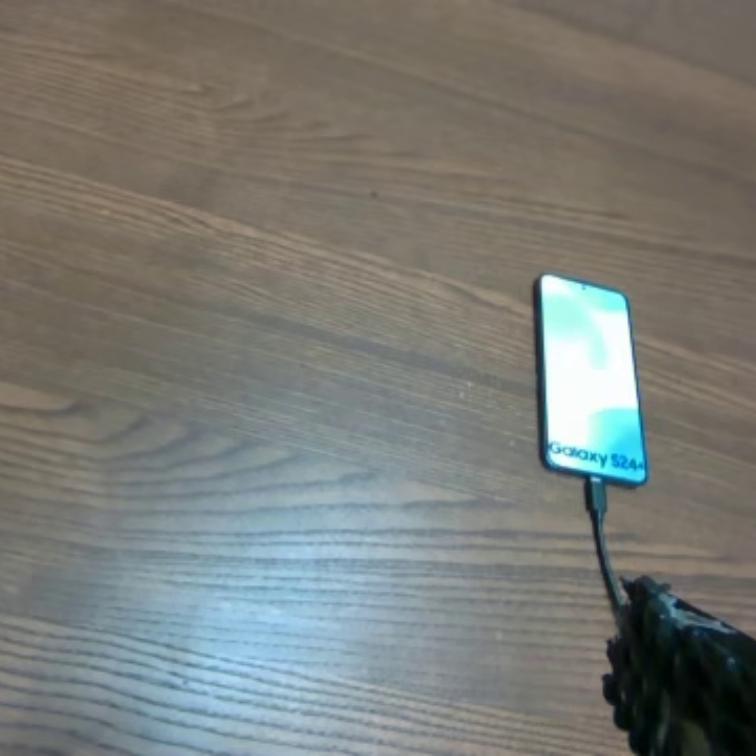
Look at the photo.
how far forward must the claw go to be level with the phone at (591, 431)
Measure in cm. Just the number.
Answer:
33.1
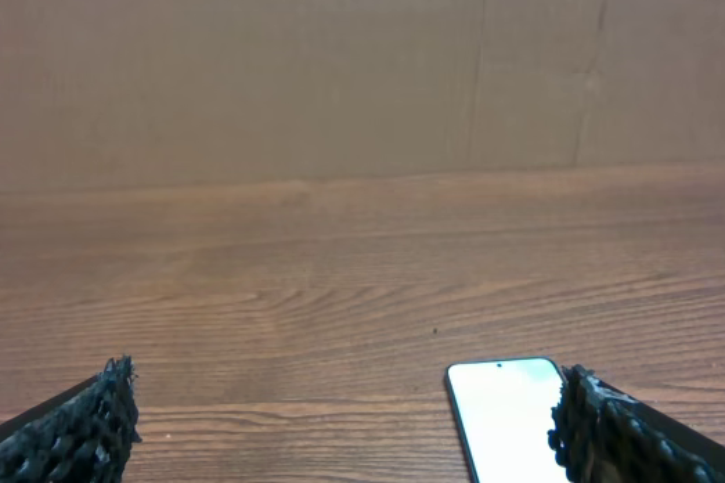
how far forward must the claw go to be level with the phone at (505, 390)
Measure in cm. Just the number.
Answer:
14.6
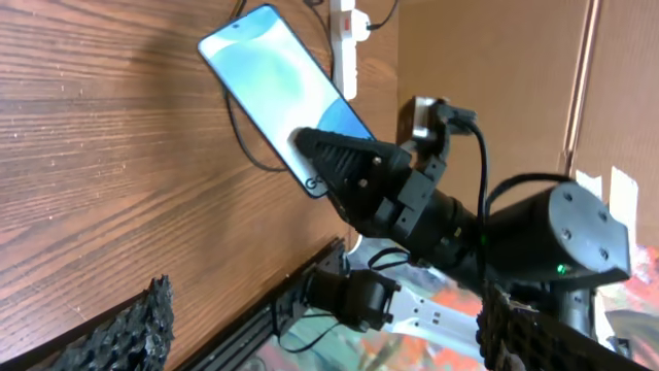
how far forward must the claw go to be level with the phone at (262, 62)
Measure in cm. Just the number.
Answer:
21.6
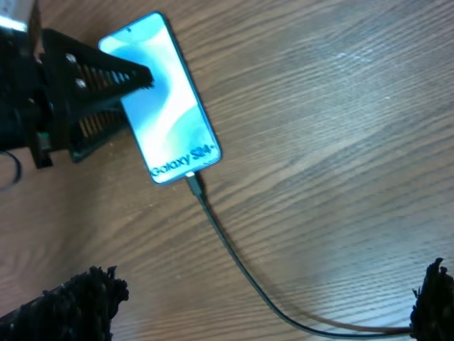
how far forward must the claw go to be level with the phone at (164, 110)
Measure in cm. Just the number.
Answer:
23.2
